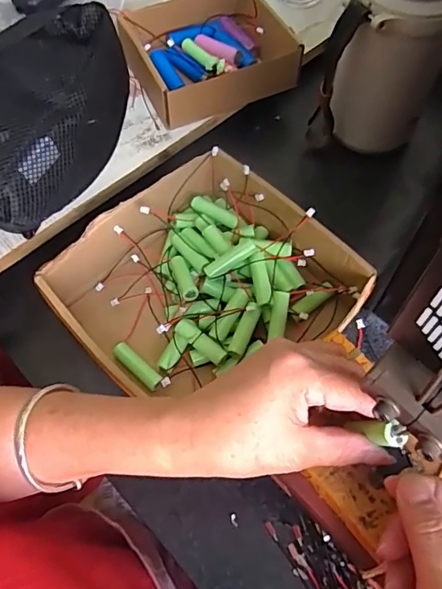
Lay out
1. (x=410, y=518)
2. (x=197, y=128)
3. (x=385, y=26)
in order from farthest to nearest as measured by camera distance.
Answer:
(x=197, y=128) → (x=385, y=26) → (x=410, y=518)

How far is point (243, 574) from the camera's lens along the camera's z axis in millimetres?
357

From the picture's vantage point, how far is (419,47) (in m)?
0.412

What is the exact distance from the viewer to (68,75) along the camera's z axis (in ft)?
1.457

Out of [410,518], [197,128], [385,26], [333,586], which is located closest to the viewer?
[410,518]

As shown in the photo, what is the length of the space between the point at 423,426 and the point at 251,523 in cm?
19.9

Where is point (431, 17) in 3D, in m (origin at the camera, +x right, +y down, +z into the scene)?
(0.170, -0.225, 0.386)

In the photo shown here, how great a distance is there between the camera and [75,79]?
44.0 centimetres

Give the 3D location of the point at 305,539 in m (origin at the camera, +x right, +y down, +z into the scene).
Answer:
(0.061, 0.175, 0.362)

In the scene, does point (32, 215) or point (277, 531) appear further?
point (32, 215)

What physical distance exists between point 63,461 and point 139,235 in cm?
23.5

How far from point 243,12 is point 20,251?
0.369m

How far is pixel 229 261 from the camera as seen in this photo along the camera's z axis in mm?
427

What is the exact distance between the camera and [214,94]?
19.88 inches

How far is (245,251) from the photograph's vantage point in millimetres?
425

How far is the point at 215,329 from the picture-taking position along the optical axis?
41.6cm

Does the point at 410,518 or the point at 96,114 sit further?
the point at 96,114

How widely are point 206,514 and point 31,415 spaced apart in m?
0.159

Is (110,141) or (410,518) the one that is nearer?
(410,518)

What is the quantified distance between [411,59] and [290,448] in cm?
35.9

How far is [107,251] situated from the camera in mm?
449

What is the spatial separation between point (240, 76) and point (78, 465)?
399 millimetres

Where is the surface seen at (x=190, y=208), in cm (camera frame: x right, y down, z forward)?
(-2.9, -8.5, 47.9)
